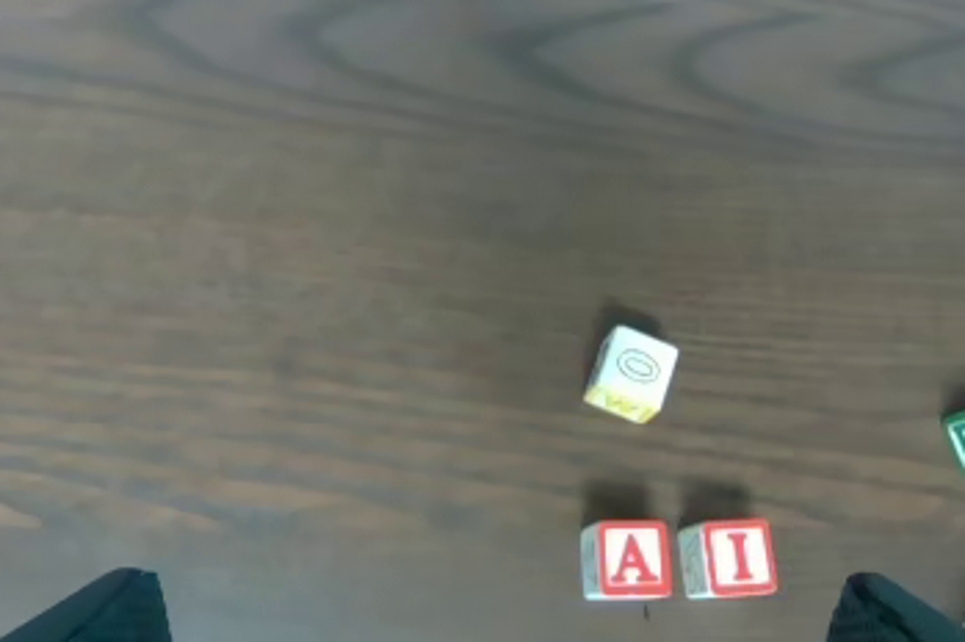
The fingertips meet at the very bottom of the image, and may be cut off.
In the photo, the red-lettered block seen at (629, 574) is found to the right of the gripper.
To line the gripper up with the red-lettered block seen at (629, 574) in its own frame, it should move 2 inches to the right and 7 inches down.
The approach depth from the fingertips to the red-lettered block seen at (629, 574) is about 8 inches.
